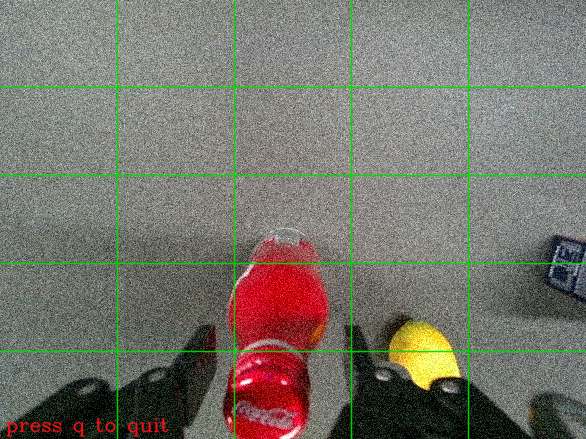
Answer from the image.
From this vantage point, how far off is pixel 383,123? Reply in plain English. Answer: Approximately 273 millimetres.
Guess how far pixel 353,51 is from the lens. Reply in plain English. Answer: 264 millimetres from the camera.
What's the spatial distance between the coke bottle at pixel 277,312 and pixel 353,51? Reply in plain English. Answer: About 208 millimetres.
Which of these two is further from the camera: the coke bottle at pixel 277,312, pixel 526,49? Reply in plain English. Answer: It's pixel 526,49.
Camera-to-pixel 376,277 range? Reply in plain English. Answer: Its depth is about 292 millimetres.
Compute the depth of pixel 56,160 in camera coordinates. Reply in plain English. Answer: That's 272 millimetres.
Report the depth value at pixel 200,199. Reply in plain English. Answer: About 279 millimetres.
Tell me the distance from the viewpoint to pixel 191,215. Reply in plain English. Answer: Around 281 millimetres.
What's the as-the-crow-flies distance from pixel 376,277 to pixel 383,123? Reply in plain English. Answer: It's about 124 millimetres.
